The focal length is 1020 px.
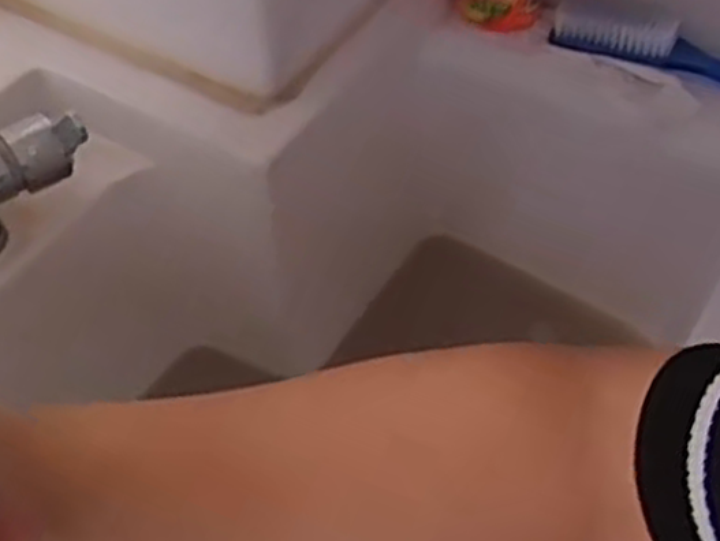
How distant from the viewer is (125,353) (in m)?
0.798

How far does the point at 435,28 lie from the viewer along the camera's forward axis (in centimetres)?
78.2

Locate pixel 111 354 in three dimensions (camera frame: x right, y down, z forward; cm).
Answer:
(-19.1, 6.5, 79.4)

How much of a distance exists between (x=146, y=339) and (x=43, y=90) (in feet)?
0.673

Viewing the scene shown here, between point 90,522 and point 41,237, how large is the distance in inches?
15.23

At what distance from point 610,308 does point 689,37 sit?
0.225m

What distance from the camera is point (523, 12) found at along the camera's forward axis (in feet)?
2.491

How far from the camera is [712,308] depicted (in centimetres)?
78.8

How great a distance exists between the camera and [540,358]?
0.356 m

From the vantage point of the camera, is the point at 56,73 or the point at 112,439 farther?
the point at 56,73

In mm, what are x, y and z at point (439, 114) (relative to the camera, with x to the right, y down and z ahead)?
(65, -128, 831)

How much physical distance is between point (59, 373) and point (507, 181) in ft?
1.257

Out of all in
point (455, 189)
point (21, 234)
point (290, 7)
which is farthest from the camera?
point (455, 189)

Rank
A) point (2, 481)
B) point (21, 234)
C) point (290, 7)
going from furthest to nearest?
point (290, 7) > point (21, 234) > point (2, 481)

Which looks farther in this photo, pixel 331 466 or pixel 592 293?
pixel 592 293

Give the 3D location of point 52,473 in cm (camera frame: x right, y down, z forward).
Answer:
(-10.6, 7.0, 35.9)

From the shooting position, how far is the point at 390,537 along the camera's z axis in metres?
0.365

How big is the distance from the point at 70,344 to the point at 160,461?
1.432ft

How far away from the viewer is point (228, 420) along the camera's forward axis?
36.2cm

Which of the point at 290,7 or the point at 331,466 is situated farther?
the point at 290,7

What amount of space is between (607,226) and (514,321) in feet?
0.365

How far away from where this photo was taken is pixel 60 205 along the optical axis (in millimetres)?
704

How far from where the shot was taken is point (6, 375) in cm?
75.6
